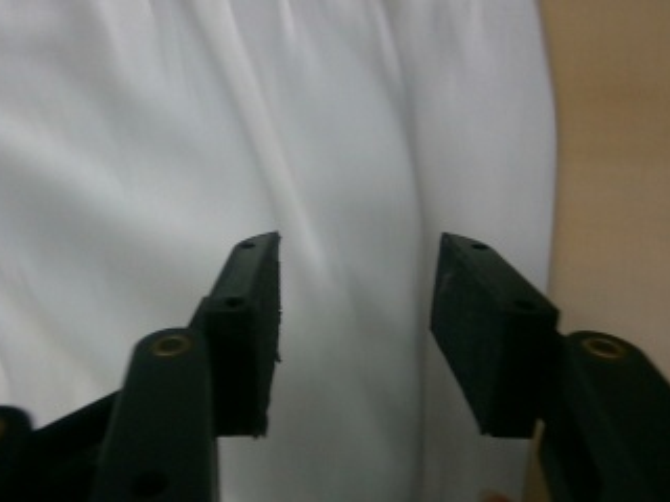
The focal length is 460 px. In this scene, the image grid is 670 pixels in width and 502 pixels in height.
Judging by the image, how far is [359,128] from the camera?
18.7cm

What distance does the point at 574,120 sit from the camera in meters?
0.169

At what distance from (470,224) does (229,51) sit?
5.44 inches

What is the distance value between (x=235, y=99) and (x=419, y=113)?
0.273 feet

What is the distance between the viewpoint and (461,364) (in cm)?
9.1

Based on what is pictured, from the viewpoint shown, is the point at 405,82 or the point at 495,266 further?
the point at 405,82

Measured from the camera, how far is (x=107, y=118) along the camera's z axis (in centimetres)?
21.6

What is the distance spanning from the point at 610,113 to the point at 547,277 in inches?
2.63

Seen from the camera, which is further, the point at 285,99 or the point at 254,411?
the point at 285,99

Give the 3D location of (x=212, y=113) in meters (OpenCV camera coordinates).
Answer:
(-0.056, -0.063, 0.205)

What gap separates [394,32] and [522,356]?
0.548ft

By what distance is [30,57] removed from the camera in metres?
0.241

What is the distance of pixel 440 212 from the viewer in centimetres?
17.2

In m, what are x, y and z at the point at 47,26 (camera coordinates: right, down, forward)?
(-0.162, -0.127, 0.247)

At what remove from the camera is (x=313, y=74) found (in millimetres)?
199

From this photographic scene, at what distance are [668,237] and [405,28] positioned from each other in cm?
13.1

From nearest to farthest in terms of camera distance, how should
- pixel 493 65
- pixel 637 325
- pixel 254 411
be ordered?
pixel 254 411 < pixel 637 325 < pixel 493 65

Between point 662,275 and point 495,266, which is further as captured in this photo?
point 662,275

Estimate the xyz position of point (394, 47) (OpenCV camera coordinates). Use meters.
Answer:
(0.025, -0.088, 0.197)

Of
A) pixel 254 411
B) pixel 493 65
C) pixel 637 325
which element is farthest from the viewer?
pixel 493 65

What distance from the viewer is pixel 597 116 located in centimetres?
16.9

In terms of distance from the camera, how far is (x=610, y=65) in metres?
0.178

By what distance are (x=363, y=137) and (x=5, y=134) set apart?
184 mm
